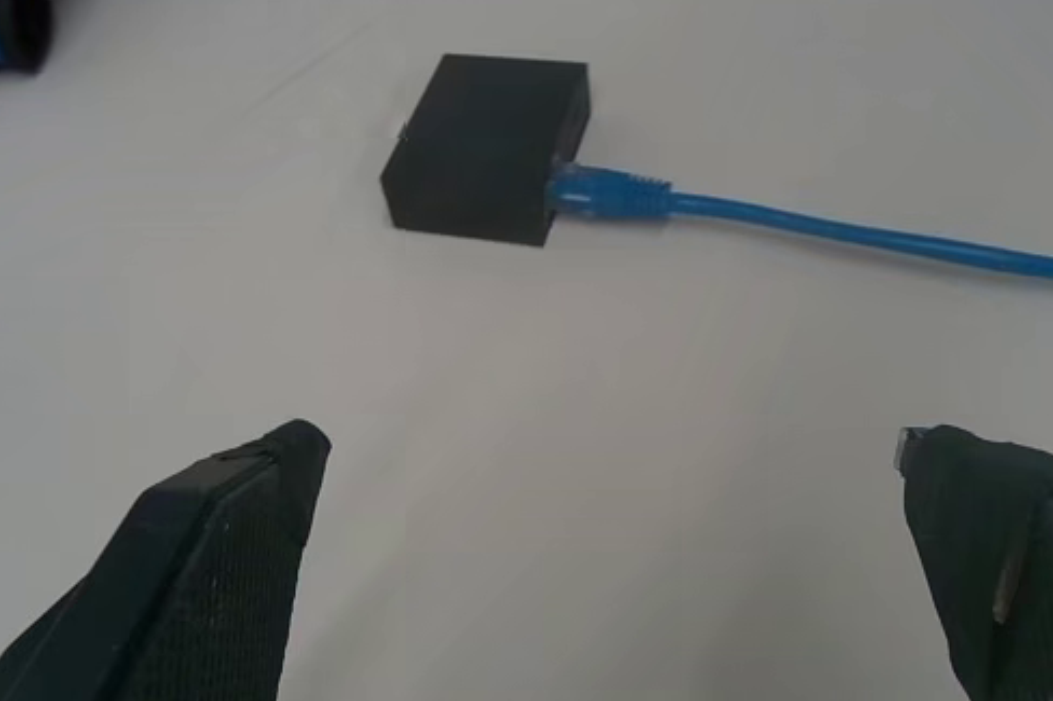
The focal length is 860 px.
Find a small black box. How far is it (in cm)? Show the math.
Location: (493, 126)
Edges: (402, 135), (572, 156)
Size in pixels = √((572 − 402)² + (156 − 135)²) = 171 px
True size ≈ 4.4 cm
Depth = focal length × true size ÷ size in pixels = 860 × 4.4 ÷ 171 = 22.1 cm
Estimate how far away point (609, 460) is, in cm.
17.1
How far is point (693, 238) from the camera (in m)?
0.206
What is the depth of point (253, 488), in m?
0.080
